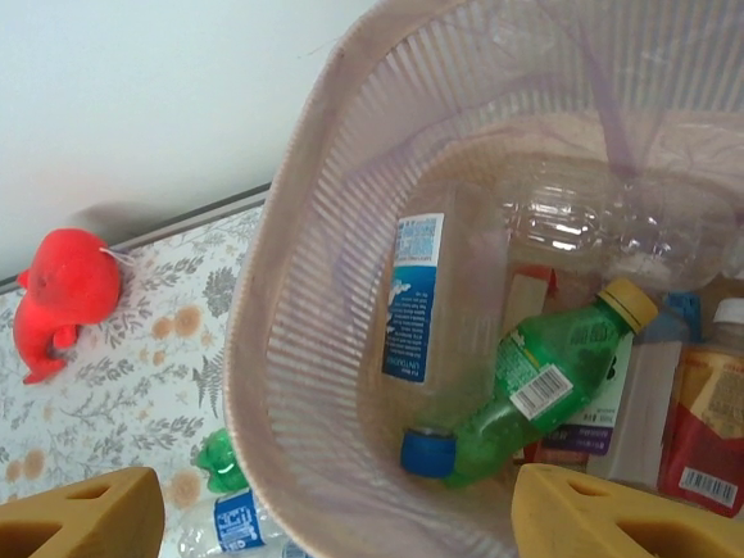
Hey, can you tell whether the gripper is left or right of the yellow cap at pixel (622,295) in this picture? left
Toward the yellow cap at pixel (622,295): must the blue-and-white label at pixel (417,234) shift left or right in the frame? right
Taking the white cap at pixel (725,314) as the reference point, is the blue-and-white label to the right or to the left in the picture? left
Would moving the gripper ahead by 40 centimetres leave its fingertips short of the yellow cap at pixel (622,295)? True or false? false
